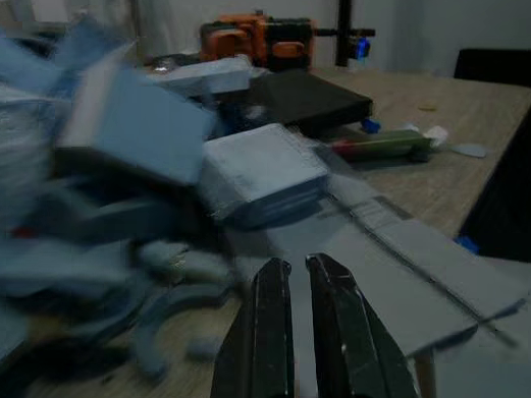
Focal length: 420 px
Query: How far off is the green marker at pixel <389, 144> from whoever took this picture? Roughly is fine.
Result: 39 centimeters
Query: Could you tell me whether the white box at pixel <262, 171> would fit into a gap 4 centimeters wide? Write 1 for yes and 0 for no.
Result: 0
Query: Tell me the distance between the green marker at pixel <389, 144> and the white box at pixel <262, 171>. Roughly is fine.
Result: 16 centimeters
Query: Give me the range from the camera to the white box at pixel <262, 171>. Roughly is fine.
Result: 28 centimeters
